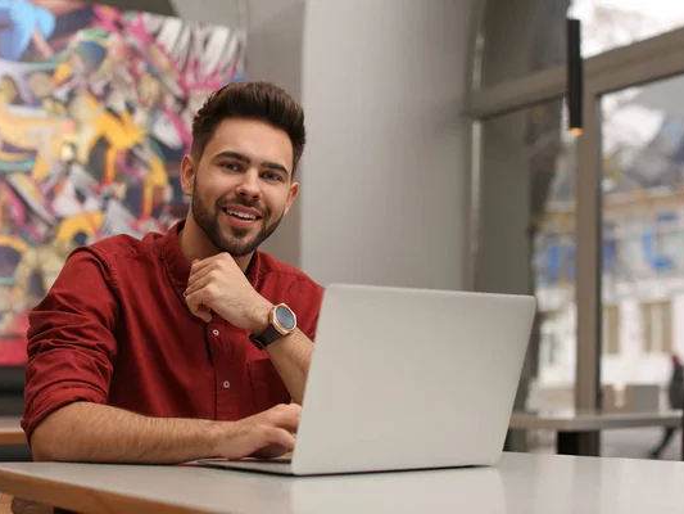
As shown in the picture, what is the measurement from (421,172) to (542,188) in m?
0.73

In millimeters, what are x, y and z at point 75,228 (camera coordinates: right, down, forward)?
(-1378, -149, 5253)

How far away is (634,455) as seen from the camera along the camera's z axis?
4768mm

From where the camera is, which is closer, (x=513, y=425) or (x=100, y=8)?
(x=513, y=425)

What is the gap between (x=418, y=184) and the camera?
590 centimetres

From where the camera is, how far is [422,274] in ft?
19.4

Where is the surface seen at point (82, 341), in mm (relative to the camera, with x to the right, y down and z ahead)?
(-444, 144, 1743)

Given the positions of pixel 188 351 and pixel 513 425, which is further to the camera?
pixel 513 425

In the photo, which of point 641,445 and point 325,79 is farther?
point 325,79

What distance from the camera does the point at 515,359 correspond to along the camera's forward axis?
1447 mm

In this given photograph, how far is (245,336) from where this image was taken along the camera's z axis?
1.96 metres

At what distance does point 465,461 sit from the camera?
1470 millimetres

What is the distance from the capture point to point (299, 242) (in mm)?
5489

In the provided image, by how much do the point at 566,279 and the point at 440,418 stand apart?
4.15m

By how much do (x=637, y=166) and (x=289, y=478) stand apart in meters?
4.05

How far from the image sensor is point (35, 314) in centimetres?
179

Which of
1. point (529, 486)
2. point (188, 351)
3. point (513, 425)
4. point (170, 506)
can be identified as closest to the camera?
point (170, 506)

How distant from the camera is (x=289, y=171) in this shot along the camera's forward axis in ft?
6.81

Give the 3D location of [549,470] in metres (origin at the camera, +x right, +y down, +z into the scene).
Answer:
(0.30, 0.30, 1.44)

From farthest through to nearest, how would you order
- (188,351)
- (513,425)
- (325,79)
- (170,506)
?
(325,79), (513,425), (188,351), (170,506)

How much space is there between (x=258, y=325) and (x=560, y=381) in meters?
3.88

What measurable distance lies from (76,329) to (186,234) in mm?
420

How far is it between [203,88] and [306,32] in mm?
686
